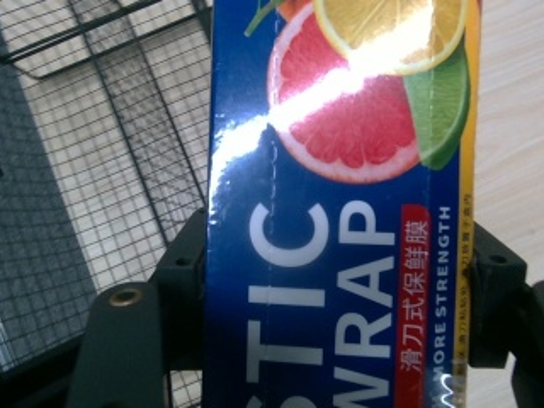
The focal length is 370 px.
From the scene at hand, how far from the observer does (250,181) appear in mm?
72

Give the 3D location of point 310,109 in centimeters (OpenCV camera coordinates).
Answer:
(0.7, -1.8, 7.0)

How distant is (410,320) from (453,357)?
0.035 feet

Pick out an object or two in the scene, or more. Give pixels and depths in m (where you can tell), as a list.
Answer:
- wire basket (82, 170)
- plastic wrap box (337, 221): 0.069 m

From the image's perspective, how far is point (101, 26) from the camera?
0.37 m

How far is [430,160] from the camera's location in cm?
6.7

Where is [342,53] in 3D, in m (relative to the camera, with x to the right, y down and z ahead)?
(0.013, -0.028, 0.069)

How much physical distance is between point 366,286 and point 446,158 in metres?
0.03

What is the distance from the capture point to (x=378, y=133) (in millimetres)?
68

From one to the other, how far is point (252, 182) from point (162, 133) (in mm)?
323

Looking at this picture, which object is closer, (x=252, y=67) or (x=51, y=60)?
(x=252, y=67)

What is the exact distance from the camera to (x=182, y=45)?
1.231 feet

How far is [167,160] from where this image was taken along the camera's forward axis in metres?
0.37

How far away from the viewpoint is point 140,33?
377 millimetres

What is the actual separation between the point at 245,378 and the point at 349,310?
0.95 inches

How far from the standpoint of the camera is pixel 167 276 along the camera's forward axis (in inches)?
2.94

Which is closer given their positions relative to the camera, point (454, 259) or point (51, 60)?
point (454, 259)
